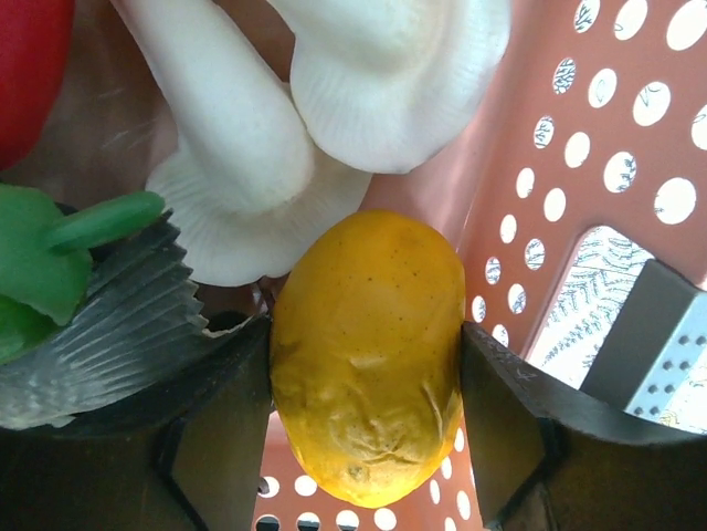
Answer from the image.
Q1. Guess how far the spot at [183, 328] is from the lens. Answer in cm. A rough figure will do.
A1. 11

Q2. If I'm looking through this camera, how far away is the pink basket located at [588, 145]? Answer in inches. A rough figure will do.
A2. 4

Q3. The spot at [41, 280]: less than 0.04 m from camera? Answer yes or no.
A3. No.

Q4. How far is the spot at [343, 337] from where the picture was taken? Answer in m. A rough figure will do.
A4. 0.12

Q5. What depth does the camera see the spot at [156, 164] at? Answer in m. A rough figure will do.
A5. 0.14

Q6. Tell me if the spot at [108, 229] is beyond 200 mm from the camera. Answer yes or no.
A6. No.

